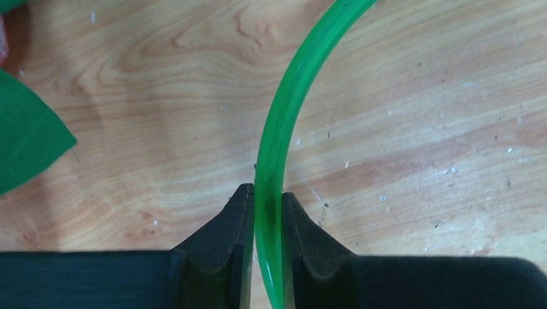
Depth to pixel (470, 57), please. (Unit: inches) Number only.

7.0

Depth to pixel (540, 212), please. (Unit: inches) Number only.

7.1

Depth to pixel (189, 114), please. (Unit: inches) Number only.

8.2

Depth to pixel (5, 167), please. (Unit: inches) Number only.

5.6

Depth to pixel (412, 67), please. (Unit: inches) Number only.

7.2

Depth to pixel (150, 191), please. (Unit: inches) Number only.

8.6

